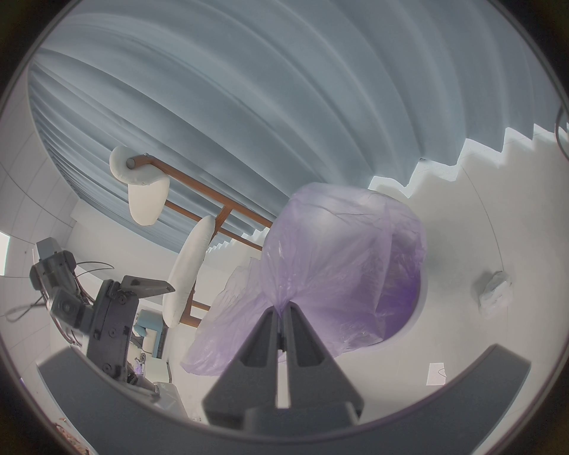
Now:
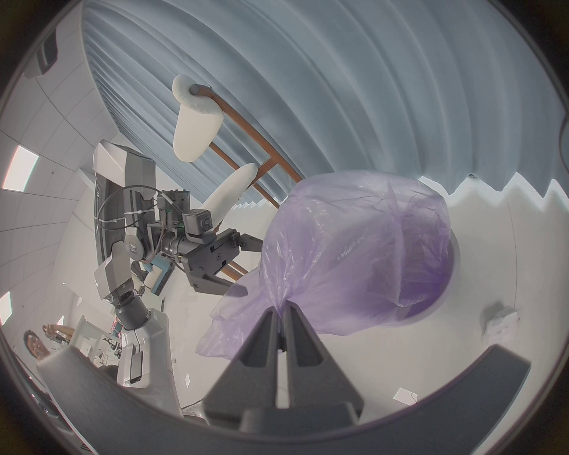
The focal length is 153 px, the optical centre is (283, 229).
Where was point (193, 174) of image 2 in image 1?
[163, 229]
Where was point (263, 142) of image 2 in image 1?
[213, 193]
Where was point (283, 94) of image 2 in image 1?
[219, 141]
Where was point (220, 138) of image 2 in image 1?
[176, 192]
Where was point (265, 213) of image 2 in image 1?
[239, 250]
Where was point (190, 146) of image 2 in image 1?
[146, 214]
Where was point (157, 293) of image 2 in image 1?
[159, 356]
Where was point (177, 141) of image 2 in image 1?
[133, 210]
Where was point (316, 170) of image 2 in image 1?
[273, 201]
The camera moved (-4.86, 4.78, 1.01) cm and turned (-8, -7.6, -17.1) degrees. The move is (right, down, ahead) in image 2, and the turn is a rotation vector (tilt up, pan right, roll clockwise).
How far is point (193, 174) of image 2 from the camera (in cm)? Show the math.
Same point in image 1: (163, 229)
Lens distortion: too large to triangulate
Depth ≈ 165.4 cm
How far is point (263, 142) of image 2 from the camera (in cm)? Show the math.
Same point in image 1: (213, 193)
Lens distortion: too large to triangulate
Depth ≈ 43.7 cm
